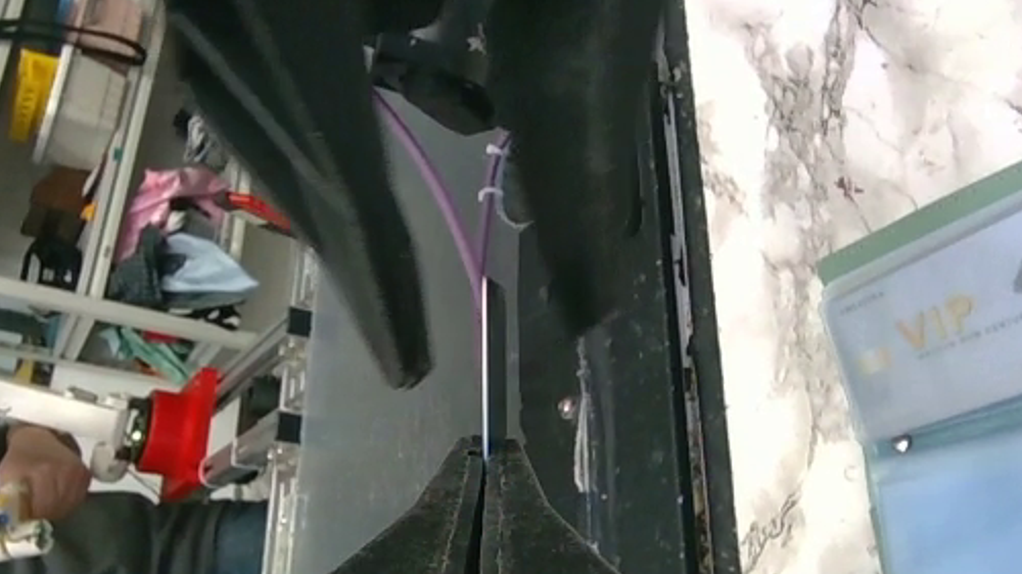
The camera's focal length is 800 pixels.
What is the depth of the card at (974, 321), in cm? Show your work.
Physical span: about 5.5 cm
Edge pixels: (948, 244), (1002, 400)
Span in pixels = sqrt((1002 - 948)^2 + (400 - 244)^2) = 165 px
Distance = focal length * physical span / span in pixels = 800 * 5.5 / 165 = 26.7 cm
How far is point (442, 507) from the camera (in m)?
0.107
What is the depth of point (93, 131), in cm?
211.7
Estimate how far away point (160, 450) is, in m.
1.014
